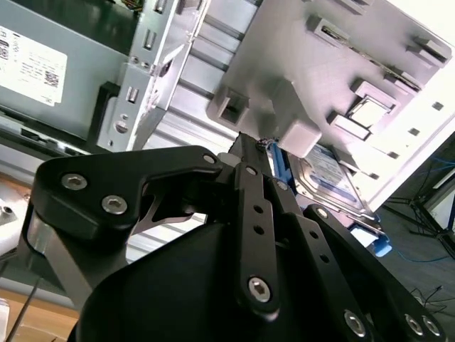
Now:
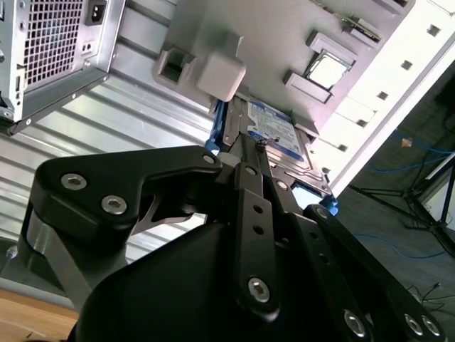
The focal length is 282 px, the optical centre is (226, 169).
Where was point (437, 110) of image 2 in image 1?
hidden
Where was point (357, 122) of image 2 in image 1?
[390, 154]
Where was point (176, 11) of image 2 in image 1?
[234, 58]
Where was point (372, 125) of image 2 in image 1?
[404, 158]
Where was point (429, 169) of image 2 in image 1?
[435, 177]
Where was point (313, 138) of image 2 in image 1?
[354, 172]
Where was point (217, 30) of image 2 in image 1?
[270, 76]
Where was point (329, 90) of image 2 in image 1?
[368, 129]
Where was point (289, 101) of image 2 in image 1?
[331, 137]
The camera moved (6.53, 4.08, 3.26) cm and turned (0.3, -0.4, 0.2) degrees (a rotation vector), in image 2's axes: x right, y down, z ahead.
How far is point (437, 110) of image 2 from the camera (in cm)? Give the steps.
Same point in image 1: hidden, so can't triangulate
Estimated depth: about 115.4 cm
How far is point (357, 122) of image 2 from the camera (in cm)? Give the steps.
Same point in image 1: (390, 154)
Lens distortion: small
With the camera's turn undone = (390, 154) rotated by (-0.3, 0.4, -0.2) degrees = (393, 155)
Parallax in x = 393 - 357 = 36 px
Pixels from centre = 393 - 226 = 167 px
Depth = (focal length * move right - pixels from centre * move ahead) / parallax = (282 * 6.53 - 167 * 3.26) / 36 = (1841.46 - 544.42) / 36 = 1297.04 / 36 = 36.0 cm
